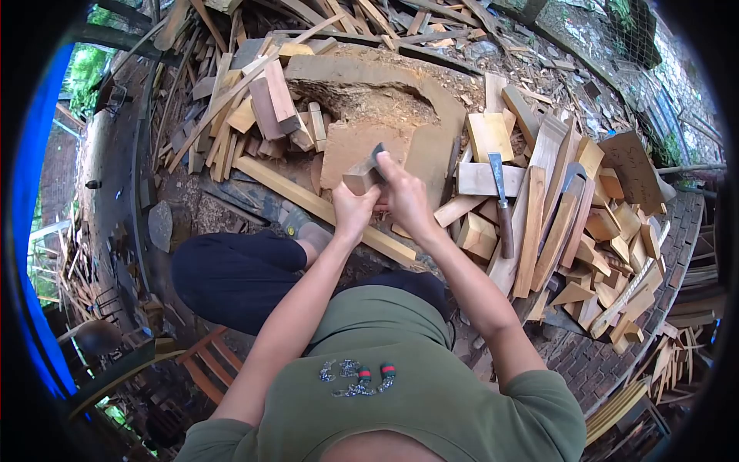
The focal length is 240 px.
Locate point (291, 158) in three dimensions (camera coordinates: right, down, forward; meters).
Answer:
(-0.241, -0.218, 0.654)

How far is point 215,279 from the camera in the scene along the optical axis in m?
0.29

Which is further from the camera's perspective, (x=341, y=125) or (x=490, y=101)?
(x=490, y=101)

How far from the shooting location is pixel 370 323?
1.155ft

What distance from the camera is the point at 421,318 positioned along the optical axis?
369 mm

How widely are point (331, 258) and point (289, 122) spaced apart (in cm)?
34.1

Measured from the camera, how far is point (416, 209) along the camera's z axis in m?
0.35

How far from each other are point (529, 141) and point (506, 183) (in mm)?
184

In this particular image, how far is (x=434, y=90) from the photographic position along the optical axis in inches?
18.33

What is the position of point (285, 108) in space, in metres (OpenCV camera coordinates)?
(-0.194, -0.278, 0.456)

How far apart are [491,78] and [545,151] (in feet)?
0.92

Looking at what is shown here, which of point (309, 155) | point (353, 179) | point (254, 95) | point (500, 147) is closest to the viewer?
point (353, 179)

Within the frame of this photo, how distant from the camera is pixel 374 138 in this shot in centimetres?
47.0

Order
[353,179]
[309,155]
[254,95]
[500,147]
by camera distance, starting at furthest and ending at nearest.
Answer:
1. [309,155]
2. [500,147]
3. [254,95]
4. [353,179]

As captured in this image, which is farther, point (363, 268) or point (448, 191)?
point (363, 268)

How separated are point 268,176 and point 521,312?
0.86 meters

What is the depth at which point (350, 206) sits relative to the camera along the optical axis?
1.229 ft

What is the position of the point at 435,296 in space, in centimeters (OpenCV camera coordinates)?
(13.5, 13.5, 47.3)

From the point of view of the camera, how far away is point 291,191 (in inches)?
24.18

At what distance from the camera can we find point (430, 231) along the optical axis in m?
0.34

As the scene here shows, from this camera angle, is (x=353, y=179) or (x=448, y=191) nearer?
(x=353, y=179)

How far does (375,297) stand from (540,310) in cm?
63.8

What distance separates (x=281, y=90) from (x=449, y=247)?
50.6 centimetres
